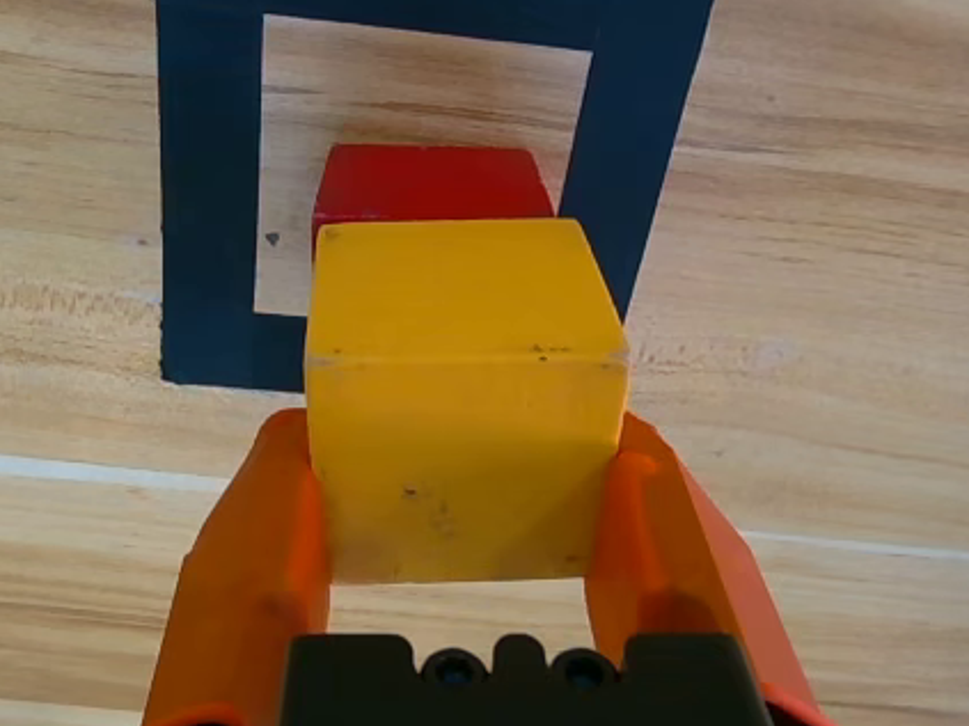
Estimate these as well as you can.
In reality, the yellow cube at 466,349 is 42 mm wide.
